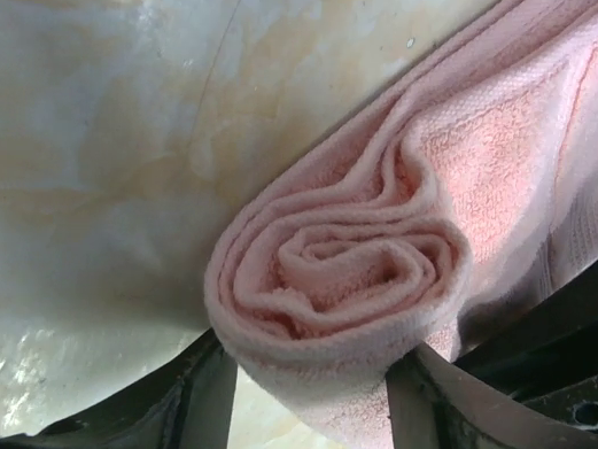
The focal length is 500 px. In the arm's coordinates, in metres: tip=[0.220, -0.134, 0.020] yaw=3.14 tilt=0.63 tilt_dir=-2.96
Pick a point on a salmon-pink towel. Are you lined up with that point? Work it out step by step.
Salmon-pink towel: pixel (542, 132)
Spot straight below the gripper: (308, 334)
Offset right in the image ~ 0.086 m
Offset up in the image ~ 0.042 m
Image right, in the arm's axes = (cos(yaw), sin(yaw)) = (cos(3.14), sin(3.14)) = (-1.000, 0.002)
Image up, in the arm's axes = (-sin(yaw), cos(yaw)) = (-0.002, -1.000)
Move = offset right * image right + offset up * image up = 0.086 * (-1.000, 0.002) + 0.042 * (-0.002, -1.000) = (-0.086, -0.042) m
New position = tip + move = (0.220, -0.134) + (-0.086, -0.042) = (0.134, -0.176) m
Distance to move = sqrt((-0.086)**2 + (-0.042)**2) = 0.096 m
Lined up (within 0.02 m)? 0.096 >= 0.02, so no
